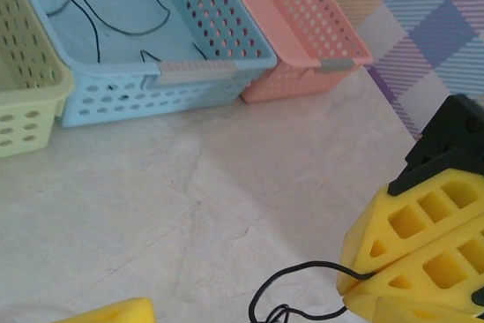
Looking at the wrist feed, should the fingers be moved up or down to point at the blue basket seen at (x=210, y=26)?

Up

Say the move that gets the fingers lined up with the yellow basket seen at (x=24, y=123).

Left: 15.6 centimetres, up: 0.9 centimetres

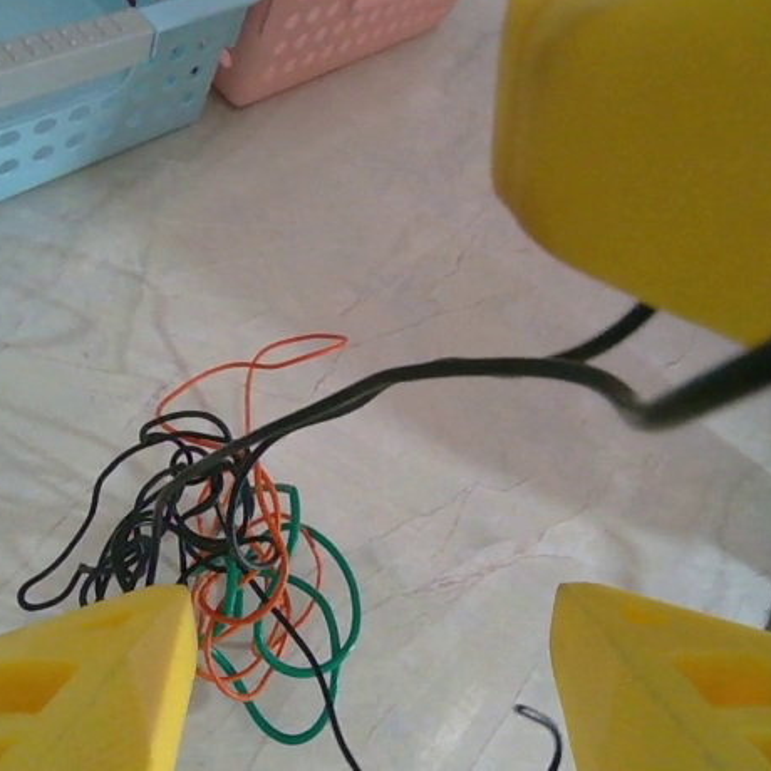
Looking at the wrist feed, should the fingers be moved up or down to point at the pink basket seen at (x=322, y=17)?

Up

